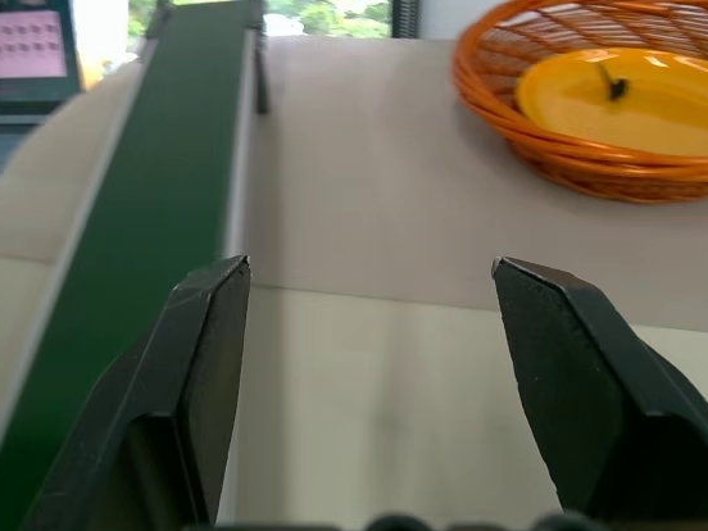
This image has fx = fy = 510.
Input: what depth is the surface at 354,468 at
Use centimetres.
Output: The depth is 23.2 cm.
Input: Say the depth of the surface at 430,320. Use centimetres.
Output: That's 29.1 cm.
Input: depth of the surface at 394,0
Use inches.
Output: About 27.9 in from the camera.
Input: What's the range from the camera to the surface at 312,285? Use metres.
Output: The surface at 312,285 sits about 0.309 m away.
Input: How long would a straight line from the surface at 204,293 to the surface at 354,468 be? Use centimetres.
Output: Best guess: 18.1 cm.
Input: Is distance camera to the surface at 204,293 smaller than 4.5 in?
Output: Yes.
